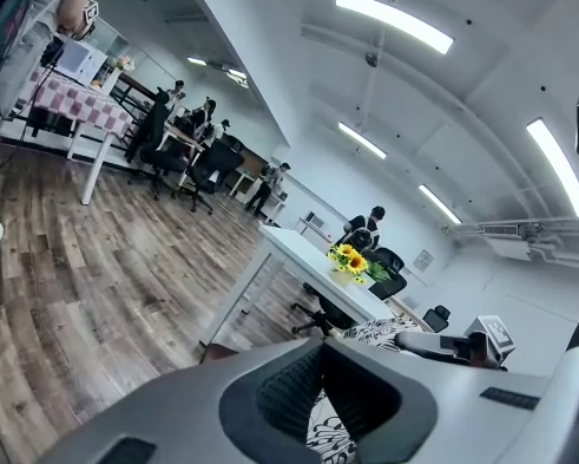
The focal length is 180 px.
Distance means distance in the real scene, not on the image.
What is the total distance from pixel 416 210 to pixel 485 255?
84.93 inches

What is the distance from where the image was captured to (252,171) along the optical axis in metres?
5.31

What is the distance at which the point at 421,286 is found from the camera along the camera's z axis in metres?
4.03

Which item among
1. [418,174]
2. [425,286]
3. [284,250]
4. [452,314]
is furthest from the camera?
[425,286]

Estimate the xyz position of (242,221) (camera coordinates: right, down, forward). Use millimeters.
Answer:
(-966, -223, 3708)

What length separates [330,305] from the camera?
1.45m

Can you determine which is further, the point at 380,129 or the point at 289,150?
the point at 289,150

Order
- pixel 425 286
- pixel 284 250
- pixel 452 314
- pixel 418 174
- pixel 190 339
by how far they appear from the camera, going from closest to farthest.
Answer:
pixel 284 250, pixel 190 339, pixel 452 314, pixel 418 174, pixel 425 286

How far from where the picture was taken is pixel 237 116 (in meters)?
5.16

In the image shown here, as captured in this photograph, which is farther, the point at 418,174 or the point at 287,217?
the point at 287,217

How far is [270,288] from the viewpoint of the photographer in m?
2.02

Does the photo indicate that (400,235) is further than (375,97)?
Yes

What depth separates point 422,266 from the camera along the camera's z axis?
4.05 meters

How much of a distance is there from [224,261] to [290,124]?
4069 millimetres

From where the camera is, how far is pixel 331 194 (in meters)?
4.81

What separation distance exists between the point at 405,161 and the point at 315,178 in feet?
7.78

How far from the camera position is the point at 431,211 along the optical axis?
404.9 centimetres

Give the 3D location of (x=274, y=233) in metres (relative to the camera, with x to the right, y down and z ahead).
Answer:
(-0.071, 0.005, 0.833)

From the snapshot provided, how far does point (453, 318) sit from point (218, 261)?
459.6cm

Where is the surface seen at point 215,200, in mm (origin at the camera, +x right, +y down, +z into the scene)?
(-1561, -679, 3741)

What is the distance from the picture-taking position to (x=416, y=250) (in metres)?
4.13

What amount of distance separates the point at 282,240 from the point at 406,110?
11.870ft

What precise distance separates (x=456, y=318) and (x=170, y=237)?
507.7 centimetres
